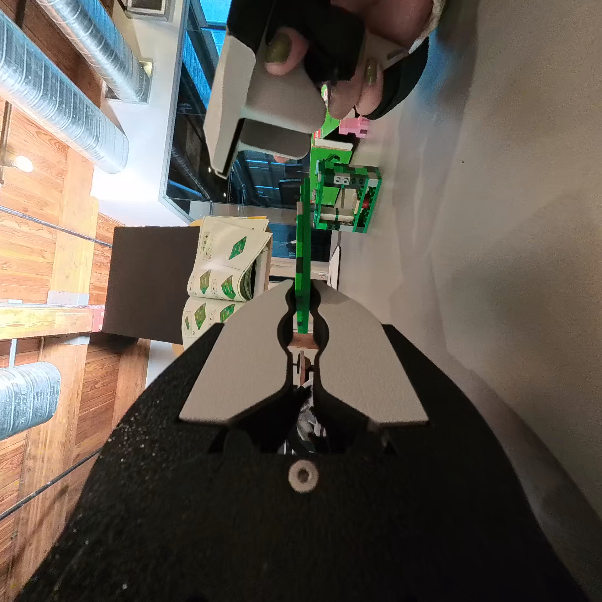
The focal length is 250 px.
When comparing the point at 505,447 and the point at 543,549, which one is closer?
the point at 543,549

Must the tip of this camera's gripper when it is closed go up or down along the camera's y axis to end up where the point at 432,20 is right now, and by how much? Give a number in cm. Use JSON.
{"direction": "up", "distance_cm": 16.4}

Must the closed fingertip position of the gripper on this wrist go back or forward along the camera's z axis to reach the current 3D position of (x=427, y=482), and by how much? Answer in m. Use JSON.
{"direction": "back", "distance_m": 0.095}

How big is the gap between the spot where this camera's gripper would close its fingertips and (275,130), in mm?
107

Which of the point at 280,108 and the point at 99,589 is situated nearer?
the point at 99,589

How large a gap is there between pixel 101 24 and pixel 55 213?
1.77 metres

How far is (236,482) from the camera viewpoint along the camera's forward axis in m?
0.05

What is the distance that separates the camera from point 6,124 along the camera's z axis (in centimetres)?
212.9

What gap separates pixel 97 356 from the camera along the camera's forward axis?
11.121 feet

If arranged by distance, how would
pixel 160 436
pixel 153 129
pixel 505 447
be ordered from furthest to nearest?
1. pixel 153 129
2. pixel 505 447
3. pixel 160 436

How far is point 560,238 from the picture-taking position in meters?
0.07

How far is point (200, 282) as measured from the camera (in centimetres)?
56.0

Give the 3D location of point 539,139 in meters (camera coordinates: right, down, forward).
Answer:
(0.077, -0.052, 0.081)

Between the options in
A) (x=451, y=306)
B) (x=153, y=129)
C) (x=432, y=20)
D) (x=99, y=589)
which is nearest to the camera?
(x=99, y=589)

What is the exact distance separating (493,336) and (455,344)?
0.88 inches

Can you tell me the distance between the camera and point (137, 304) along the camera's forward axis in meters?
0.64

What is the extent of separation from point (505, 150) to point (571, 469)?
104mm

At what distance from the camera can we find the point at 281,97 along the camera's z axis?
0.13 metres

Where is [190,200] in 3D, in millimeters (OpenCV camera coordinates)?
(-1660, -1514, 3804)

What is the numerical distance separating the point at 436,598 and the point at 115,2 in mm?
4810

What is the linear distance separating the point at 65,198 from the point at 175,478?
151.29 inches

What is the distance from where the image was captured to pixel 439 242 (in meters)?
0.14

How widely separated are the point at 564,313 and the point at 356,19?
0.16m

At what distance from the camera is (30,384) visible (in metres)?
1.76

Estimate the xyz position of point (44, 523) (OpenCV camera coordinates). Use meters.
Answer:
(-2.605, 2.261, 2.567)

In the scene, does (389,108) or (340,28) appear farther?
(389,108)

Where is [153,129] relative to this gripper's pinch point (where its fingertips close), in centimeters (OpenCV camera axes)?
(-161.9, -187.4, 262.2)
